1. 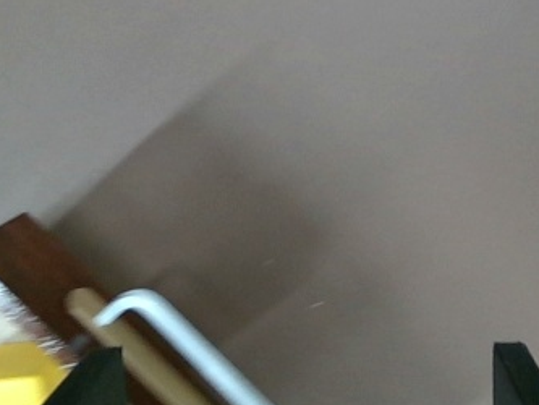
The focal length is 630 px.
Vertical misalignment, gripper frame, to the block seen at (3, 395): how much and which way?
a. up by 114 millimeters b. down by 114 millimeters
b

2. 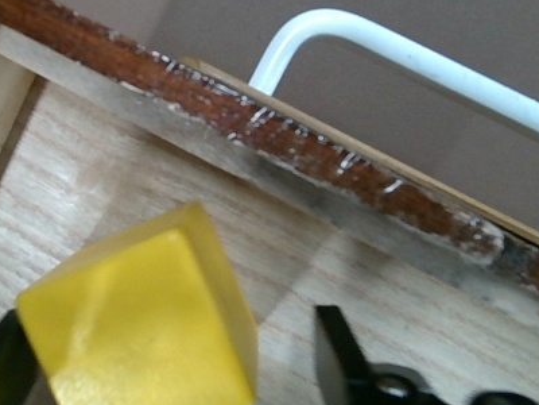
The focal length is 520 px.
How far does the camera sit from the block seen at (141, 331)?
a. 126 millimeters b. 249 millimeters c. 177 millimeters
a

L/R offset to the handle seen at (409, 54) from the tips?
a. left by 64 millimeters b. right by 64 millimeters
b

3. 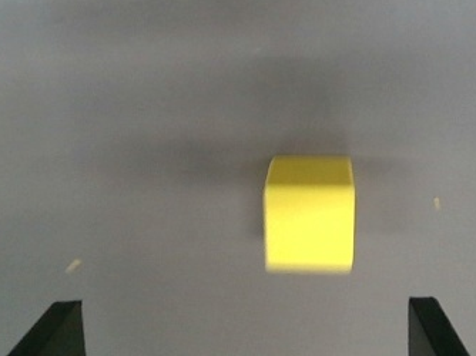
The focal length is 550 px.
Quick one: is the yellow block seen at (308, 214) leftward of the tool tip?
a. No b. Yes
a

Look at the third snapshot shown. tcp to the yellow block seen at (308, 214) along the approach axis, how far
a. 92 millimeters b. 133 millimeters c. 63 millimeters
b

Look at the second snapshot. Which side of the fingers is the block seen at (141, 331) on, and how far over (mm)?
Left by 6 millimeters

